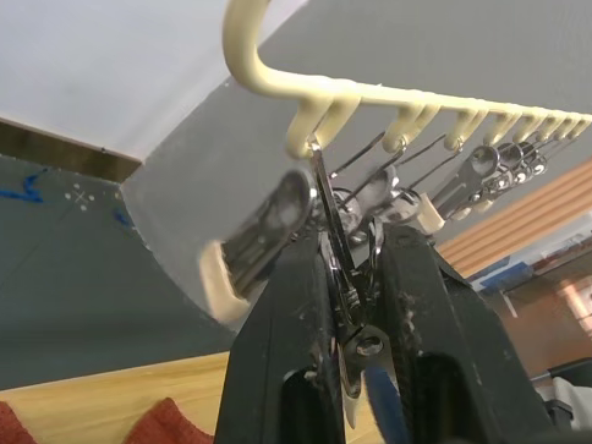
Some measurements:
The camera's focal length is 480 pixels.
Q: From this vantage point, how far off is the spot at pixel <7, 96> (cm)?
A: 99.6 centimetres
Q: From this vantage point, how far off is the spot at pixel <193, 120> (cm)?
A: 110.6 centimetres
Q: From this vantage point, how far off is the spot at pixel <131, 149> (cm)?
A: 124.8 centimetres
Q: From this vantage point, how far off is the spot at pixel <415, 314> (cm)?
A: 6.8 centimetres
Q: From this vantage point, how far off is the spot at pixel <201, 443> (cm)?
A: 32.3 centimetres
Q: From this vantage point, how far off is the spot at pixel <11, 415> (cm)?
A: 25.0 centimetres
